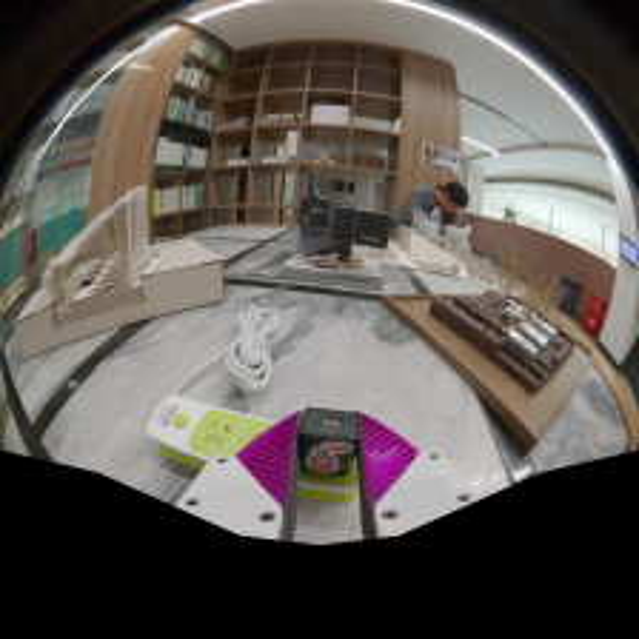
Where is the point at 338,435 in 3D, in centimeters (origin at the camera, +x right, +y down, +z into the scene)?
(1.1, 6.9, 13.8)

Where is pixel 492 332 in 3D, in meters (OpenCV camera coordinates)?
(0.322, 0.025, 0.386)

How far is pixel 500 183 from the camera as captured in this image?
4.940 metres

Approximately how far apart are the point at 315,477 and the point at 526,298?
26.66 inches

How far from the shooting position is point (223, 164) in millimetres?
2573

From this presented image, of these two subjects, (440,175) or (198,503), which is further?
(440,175)

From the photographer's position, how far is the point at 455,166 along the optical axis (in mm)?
2077

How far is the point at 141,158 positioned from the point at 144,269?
1.807m

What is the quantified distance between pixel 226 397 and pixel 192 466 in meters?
0.101

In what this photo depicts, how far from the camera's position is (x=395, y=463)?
0.093 m

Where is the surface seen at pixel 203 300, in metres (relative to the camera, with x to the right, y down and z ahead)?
(-0.229, -0.036, 0.455)

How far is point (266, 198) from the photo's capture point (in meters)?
3.085

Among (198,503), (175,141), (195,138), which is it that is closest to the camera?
(198,503)

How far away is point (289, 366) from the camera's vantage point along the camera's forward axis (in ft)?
1.069

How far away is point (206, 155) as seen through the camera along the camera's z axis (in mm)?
2198

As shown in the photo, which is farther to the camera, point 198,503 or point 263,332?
point 263,332

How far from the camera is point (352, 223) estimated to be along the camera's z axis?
635mm

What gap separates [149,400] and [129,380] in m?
0.057

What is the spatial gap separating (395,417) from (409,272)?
67.2cm

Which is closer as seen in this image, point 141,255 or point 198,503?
point 198,503

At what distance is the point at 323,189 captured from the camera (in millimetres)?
5611

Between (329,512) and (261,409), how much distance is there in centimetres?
13.5

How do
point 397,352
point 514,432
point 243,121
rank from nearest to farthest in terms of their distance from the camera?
point 514,432, point 397,352, point 243,121
